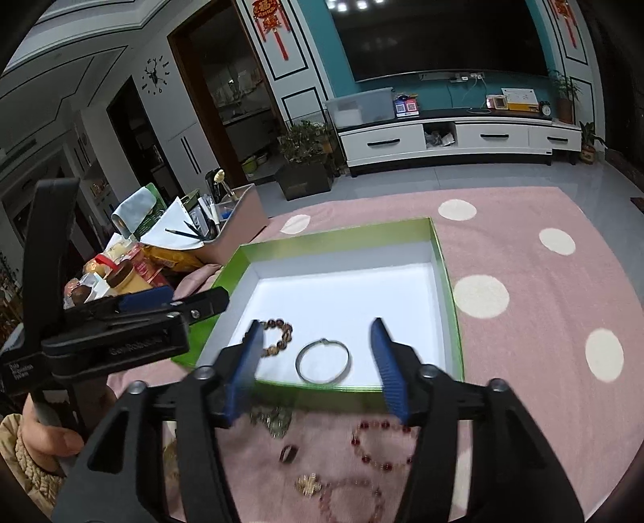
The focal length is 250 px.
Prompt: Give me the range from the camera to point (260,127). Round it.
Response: approximately 128 in

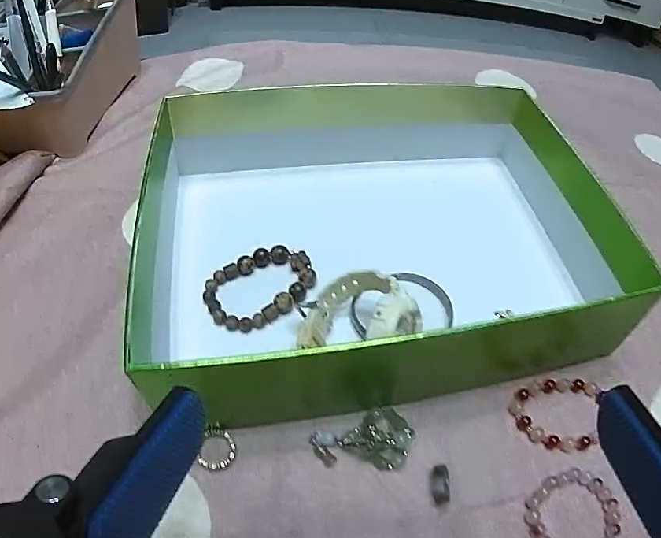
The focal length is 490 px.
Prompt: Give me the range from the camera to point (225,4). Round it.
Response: approximately 65 in

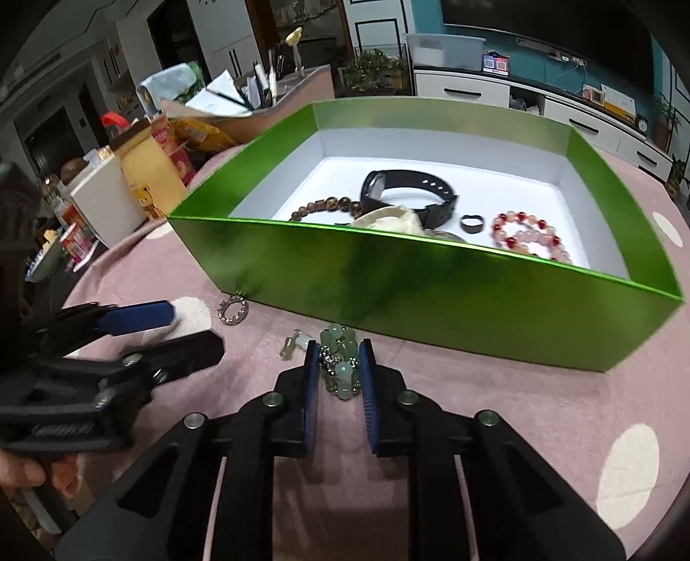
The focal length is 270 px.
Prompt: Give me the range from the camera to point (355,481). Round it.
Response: approximately 4 in

